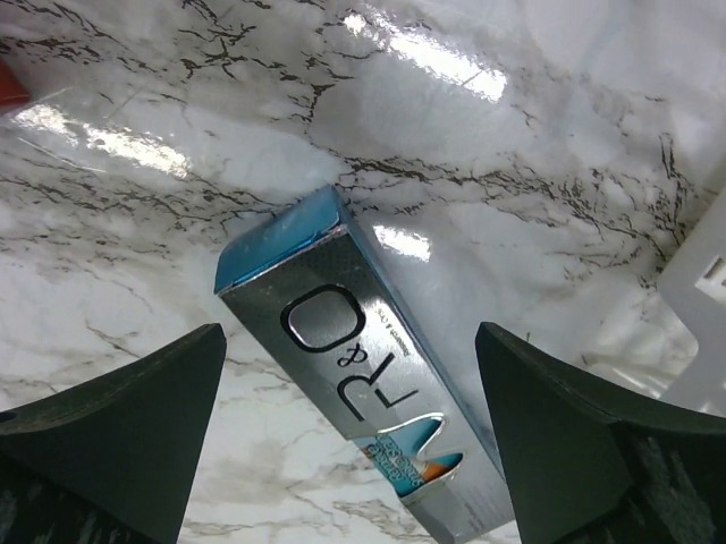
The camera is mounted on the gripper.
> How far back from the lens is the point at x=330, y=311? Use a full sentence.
By my estimate, the point at x=330, y=311 is 14.5 centimetres from the camera.
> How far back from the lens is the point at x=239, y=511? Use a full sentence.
By my estimate, the point at x=239, y=511 is 25.3 centimetres from the camera.
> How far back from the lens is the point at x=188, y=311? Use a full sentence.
By my estimate, the point at x=188, y=311 is 18.5 centimetres from the camera.
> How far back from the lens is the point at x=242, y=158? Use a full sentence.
By my estimate, the point at x=242, y=158 is 15.8 centimetres from the camera.
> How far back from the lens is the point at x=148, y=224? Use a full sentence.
By my estimate, the point at x=148, y=224 is 16.5 centimetres from the camera.
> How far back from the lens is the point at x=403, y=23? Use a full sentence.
By my estimate, the point at x=403, y=23 is 14.4 centimetres from the camera.
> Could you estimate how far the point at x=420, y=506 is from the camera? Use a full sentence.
Along the camera's viewing axis, the point at x=420, y=506 is 20.6 centimetres out.
